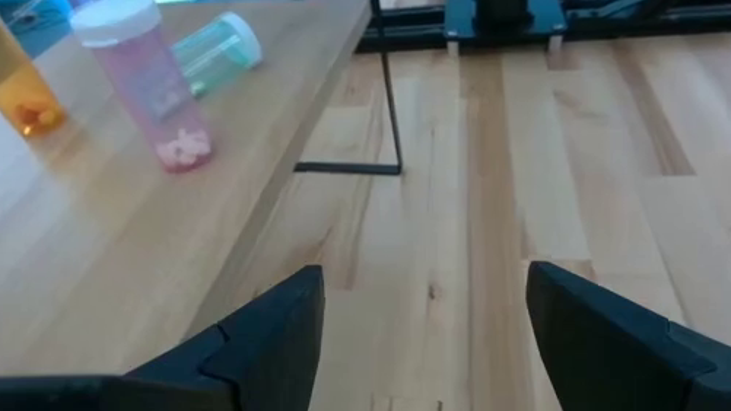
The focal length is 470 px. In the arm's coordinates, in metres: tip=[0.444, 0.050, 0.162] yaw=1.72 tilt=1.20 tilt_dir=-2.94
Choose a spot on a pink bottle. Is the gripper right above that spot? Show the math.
Pink bottle: pixel (115, 24)
Where the gripper would land: below the image
Offset right in the image ≈ -0.089 m
Offset up in the image ≈ 0.078 m
Image right, in the arm's axes = (cos(yaw), sin(yaw)) = (cos(1.72), sin(1.72)) = (-0.149, 0.989)
Image up, in the arm's axes = (-sin(yaw), cos(yaw)) = (-0.989, -0.149)
Move = offset right × image right + offset up × image up = -0.089 × (-0.149, 0.989) + 0.078 × (-0.989, -0.149) = (-0.064, -0.100) m
New position = tip + move = (0.444, 0.050) + (-0.064, -0.100) = (0.380, -0.050) m
Distance to move = √((-0.064)² + (-0.100)²) = 0.119 m
Lined up (within 0.02 m)? 0.119 ≥ 0.02, so no
